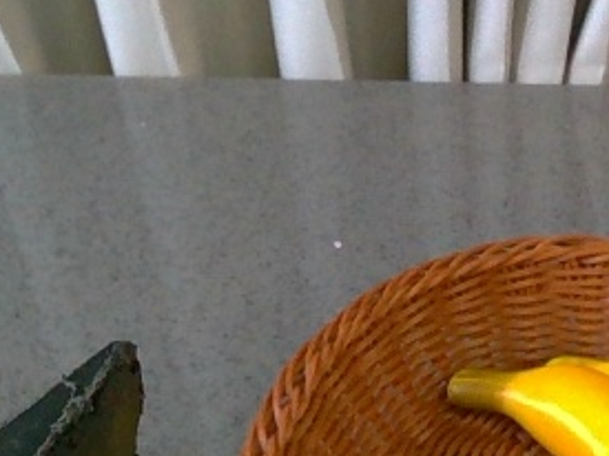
Determine whether pixel (54, 211) is located at a distance greater than 31 centimetres from the camera. Answer yes or no. -> Yes
what is distance of pixel (71, 437) to the camera -> Approx. 8.7 centimetres
If you stretched a string from pixel (406, 7) straight to pixel (255, 295), how long would it be? -> Approx. 29.4 centimetres
How far does pixel (255, 295) lie from the point of view of this shot? -> Approx. 48.5 centimetres
So how far away from us is pixel (406, 7) in this picture? -> Approx. 66.8 centimetres
Next: pixel (461, 100) or pixel (127, 423), which is closer to the camera? -> Pixel (127, 423)
Work out how far pixel (587, 171) is from the camera's viewpoint. -> Approx. 55.0 centimetres
